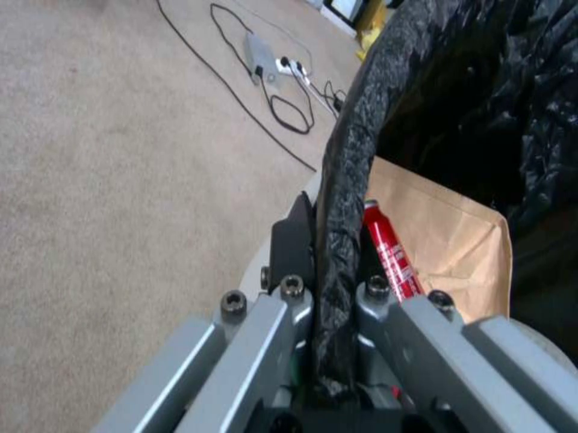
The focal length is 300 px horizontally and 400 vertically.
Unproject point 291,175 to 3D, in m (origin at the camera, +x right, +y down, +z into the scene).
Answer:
(0.009, -0.099, 1.009)

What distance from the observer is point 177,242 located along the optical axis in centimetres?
62.5

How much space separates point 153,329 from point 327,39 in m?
2.38

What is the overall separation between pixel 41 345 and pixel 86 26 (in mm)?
750

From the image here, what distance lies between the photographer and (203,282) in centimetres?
60.7

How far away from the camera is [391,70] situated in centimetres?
10.6

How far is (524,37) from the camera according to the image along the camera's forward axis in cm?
14.9

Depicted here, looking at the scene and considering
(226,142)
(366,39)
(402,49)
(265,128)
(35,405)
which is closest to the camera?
(402,49)

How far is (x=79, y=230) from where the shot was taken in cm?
53.0

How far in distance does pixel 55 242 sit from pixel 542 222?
2.115 feet

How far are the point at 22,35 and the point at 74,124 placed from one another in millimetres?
253

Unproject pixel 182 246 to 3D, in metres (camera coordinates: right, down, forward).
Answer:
(-0.226, 0.052, 0.625)

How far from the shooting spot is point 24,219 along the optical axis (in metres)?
0.49

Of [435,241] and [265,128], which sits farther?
[265,128]

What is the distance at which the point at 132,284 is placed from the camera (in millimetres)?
529

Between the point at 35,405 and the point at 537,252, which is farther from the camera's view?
the point at 35,405

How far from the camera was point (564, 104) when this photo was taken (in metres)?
0.16
